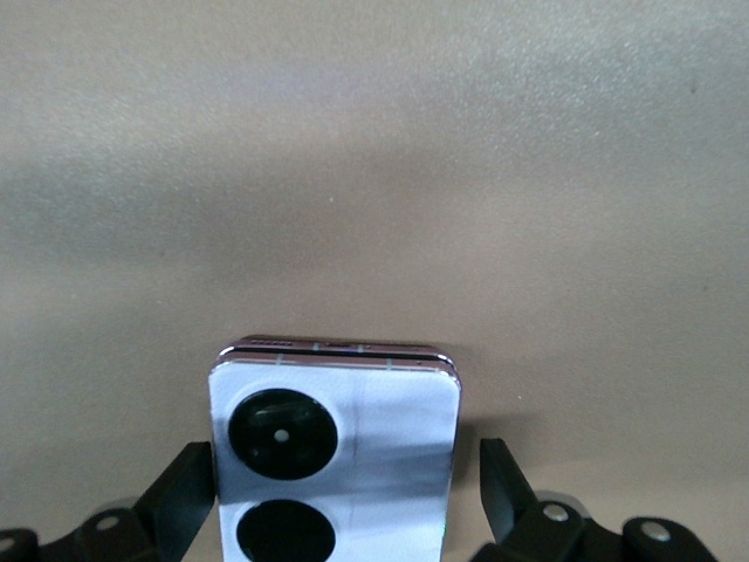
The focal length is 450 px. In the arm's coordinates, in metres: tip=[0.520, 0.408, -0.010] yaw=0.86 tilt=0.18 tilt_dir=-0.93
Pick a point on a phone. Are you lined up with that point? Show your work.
Phone: pixel (334, 432)
Going straight down, the gripper lands at: (347, 447)
Error right in the image: about 0.000 m
Error up in the image: about 0.028 m
Image right, in the arm's axes = (cos(yaw), sin(yaw)) = (cos(0.86), sin(0.86)) = (0.652, 0.758)
Image up, in the arm's axes = (-sin(yaw), cos(yaw)) = (-0.758, 0.652)
Move = error right * image right + error up * image up = 0.000 * (0.652, 0.758) + 0.028 * (-0.758, 0.652) = (-0.021, 0.018) m
Target = tip + move = (0.520, 0.408) + (-0.021, 0.018) = (0.499, 0.426) m
Distance to move = sqrt((-0.021)^2 + 0.018^2) = 0.028 m
Lined up (within 0.02 m)? 0.028 >= 0.02, so no
